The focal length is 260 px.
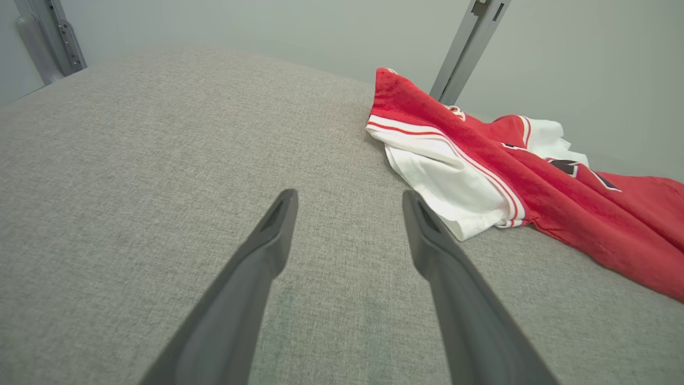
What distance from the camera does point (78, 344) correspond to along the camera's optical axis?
110 millimetres

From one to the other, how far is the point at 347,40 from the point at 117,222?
603mm

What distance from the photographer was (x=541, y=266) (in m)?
0.19

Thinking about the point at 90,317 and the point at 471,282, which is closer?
the point at 471,282

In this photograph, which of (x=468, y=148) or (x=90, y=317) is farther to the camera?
(x=468, y=148)

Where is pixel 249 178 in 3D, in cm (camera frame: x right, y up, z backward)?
(-6.8, 0.5, -19.1)

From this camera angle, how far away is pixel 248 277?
6.9 centimetres

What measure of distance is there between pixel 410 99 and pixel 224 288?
8.73 inches

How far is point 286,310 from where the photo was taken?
138 millimetres

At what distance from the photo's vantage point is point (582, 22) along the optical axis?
530 millimetres

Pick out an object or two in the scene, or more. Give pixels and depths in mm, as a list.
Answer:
- white sleeve (448, 182): 210 mm

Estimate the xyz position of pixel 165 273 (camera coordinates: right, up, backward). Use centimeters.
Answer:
(-9.5, -4.8, -13.7)

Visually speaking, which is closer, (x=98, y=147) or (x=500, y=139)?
(x=98, y=147)

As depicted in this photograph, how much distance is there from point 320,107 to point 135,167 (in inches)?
6.97

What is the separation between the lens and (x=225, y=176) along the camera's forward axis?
0.19m

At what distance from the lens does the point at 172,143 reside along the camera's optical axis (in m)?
0.20

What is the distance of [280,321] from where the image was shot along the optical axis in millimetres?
134

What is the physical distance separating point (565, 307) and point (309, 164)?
20.9 centimetres
